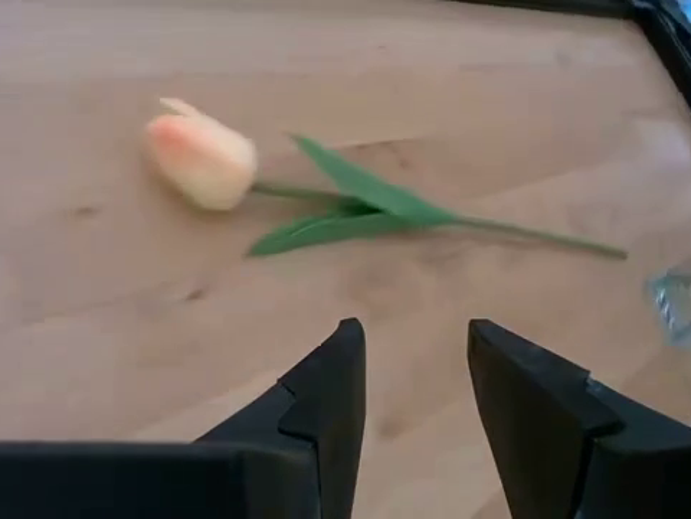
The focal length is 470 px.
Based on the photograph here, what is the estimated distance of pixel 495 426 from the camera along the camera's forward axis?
0.284ft

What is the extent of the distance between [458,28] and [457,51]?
2.8 cm

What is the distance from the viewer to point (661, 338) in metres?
0.331

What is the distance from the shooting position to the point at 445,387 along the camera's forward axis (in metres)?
0.230

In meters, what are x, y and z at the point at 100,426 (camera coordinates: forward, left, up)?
(0.162, 0.084, -0.057)

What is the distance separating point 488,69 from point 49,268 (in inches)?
12.84

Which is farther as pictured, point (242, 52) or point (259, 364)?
point (242, 52)

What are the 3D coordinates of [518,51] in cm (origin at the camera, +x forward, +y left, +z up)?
(39.5, -15.0, 18.0)

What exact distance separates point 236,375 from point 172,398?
2.5 centimetres

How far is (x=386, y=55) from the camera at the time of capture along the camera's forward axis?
0.310m

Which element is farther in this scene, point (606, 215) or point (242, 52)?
point (606, 215)

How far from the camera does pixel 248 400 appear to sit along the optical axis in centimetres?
18.7

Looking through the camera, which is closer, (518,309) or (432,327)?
(432,327)

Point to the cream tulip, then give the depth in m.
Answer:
(202,156), 0.192 m

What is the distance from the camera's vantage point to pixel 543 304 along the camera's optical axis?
28.7 centimetres

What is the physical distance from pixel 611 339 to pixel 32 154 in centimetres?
33.8

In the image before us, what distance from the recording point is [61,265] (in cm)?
17.6

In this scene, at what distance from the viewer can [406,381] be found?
8.74 inches
